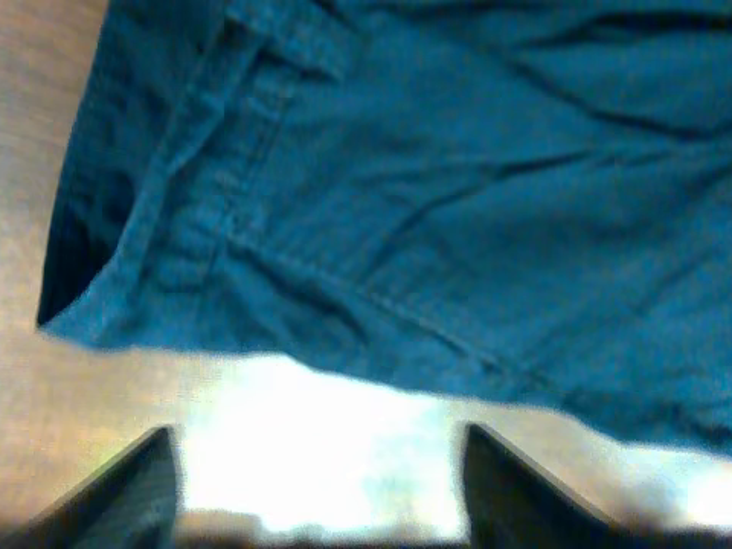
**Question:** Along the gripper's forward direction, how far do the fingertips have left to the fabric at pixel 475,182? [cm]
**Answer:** 9.6 cm

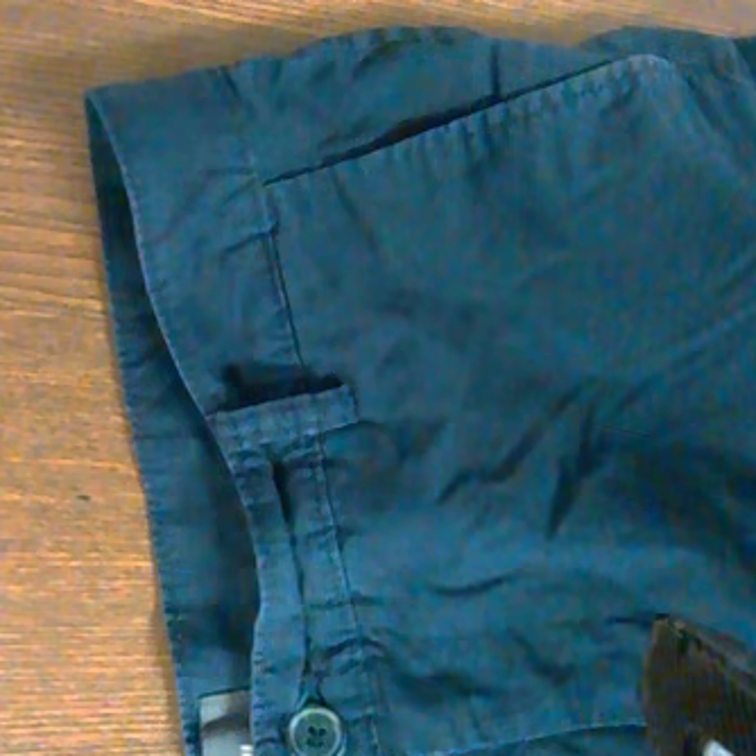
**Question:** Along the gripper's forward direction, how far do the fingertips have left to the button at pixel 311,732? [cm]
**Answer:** 8.1 cm

